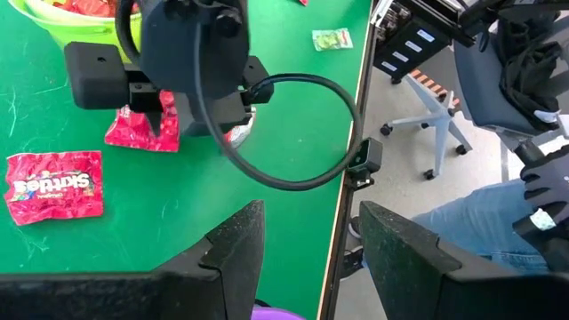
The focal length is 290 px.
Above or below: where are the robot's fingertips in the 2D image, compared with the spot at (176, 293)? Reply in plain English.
The robot's fingertips appear above the spot at (176, 293) in the 2D image.
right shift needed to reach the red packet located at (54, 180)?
No.
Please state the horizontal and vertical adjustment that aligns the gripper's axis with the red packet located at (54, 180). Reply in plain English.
Aligning the claw with the red packet located at (54, 180) in gripper coordinates takes 24.6 cm left and 6.0 cm down.
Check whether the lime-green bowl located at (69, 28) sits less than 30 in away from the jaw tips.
Yes.
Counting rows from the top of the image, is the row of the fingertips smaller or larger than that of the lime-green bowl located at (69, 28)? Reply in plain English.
The row number is larger for the fingertips.
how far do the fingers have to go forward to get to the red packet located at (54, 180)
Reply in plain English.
Moving straight along its axis, the tool tip reaches the level of the red packet located at (54, 180) after 16.8 cm.
